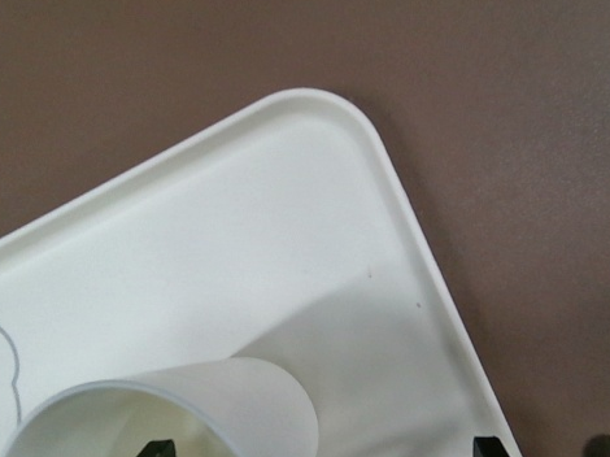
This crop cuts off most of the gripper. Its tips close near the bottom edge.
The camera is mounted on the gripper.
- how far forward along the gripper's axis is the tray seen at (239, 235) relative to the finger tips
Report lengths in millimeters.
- Around 47 mm to go.
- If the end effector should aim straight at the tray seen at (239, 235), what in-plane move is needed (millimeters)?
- About 36 mm to the left and 66 mm up.
